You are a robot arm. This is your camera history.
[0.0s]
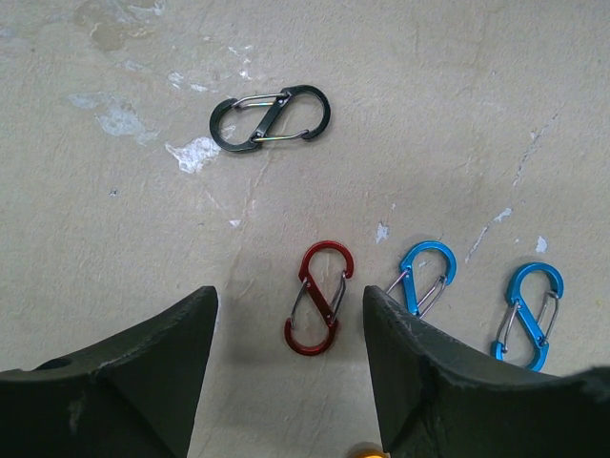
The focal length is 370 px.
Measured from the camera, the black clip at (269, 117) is 155 millimeters away.
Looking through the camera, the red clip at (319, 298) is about 162 millimeters away.
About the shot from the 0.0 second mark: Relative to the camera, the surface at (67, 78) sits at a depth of 160 millimeters.
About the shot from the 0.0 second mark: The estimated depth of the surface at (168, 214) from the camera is 163 millimeters.
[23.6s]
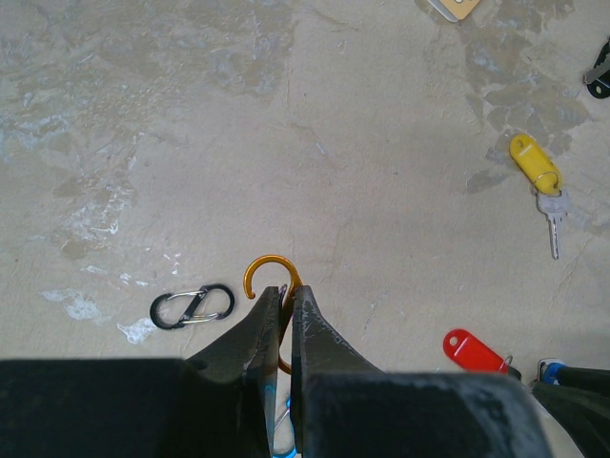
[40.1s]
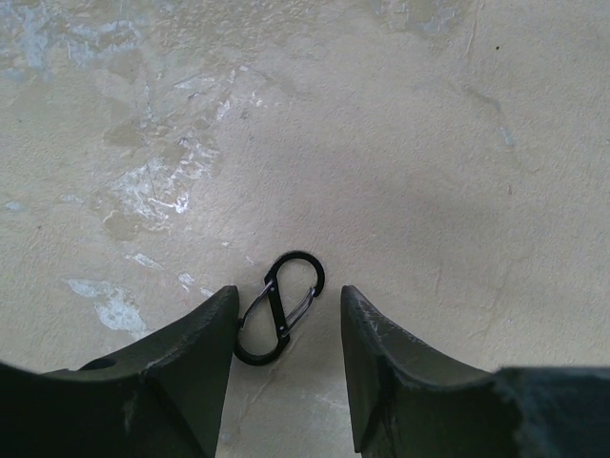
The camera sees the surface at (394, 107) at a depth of 156 millimeters.
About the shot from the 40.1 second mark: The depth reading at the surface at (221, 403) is 118 millimeters.
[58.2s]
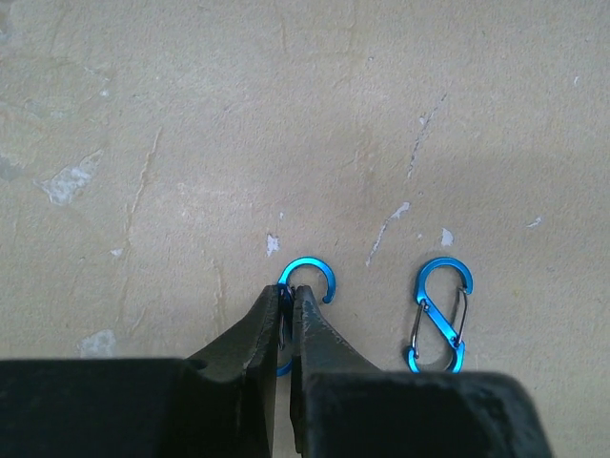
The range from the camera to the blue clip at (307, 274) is 152 millimeters.
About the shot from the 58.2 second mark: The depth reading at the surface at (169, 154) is 150 millimeters.
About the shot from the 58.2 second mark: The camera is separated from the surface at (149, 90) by 148 millimeters.
